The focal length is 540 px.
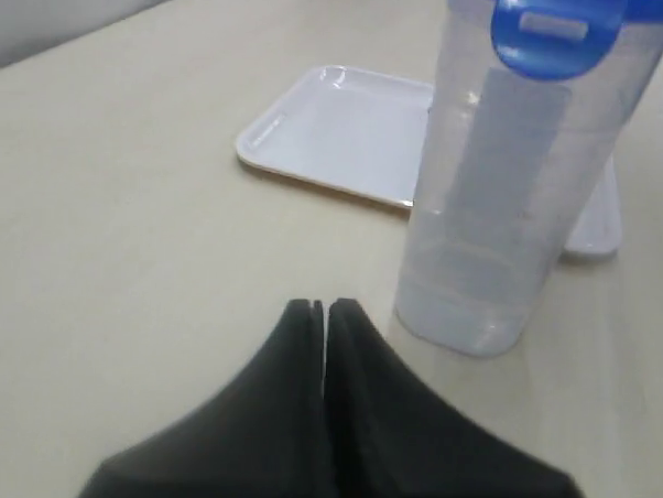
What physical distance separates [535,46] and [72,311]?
236mm

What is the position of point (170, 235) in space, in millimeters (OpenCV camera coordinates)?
(-94, -8, 318)

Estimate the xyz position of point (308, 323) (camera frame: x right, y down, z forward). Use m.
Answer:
(-0.004, 0.014, 0.102)

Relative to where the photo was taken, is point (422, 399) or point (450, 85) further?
point (450, 85)

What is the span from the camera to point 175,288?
28.6cm

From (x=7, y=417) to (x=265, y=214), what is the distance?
0.170m

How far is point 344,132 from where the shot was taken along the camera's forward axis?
42.2cm

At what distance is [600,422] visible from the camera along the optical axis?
24.4cm

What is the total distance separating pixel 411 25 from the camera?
2.085 ft

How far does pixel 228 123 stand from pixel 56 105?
138mm

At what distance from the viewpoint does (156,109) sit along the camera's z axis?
1.422 ft

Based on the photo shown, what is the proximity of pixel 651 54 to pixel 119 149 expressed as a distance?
13.14 inches

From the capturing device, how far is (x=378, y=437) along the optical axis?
0.214 feet

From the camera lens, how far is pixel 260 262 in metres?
0.305

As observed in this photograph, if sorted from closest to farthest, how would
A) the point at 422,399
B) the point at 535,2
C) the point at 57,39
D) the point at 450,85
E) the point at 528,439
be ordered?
the point at 422,399 → the point at 535,2 → the point at 450,85 → the point at 528,439 → the point at 57,39

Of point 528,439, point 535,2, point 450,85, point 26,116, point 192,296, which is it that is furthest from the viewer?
point 26,116

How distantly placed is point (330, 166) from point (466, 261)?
0.566ft

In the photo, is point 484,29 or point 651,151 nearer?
point 484,29

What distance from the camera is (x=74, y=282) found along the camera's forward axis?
285 millimetres

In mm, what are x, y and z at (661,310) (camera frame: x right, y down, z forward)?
(179, 33, 300)

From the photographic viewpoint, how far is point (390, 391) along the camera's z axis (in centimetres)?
7.9

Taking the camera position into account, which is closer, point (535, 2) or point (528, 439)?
point (535, 2)

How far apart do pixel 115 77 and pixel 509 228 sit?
393mm
